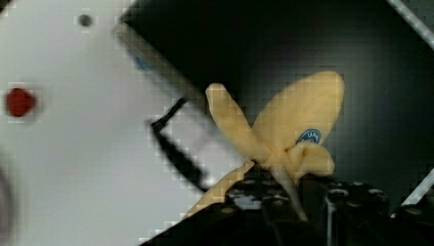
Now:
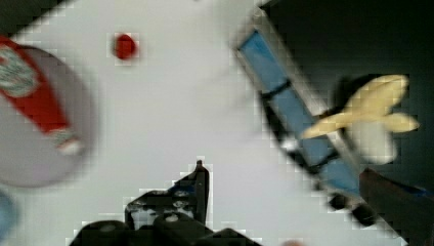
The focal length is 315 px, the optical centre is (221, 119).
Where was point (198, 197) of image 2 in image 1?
on the gripper
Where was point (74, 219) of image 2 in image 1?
out of view
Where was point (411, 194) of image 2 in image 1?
on the gripper
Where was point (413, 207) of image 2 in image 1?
on the gripper
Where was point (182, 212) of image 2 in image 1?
on the gripper
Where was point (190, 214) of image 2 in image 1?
on the gripper
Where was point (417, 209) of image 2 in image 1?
on the gripper
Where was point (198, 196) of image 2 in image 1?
on the gripper
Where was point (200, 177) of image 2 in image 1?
on the gripper
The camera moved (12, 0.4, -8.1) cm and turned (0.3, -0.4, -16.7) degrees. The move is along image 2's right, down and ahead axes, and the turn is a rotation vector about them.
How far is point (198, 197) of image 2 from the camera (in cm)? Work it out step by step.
Match in image 1: it moves with the camera, so can't triangulate
Estimated depth ≈ 12.2 cm
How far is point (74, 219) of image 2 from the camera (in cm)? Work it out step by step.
Match in image 1: out of view, so can't triangulate
Estimated depth ≈ 57.0 cm
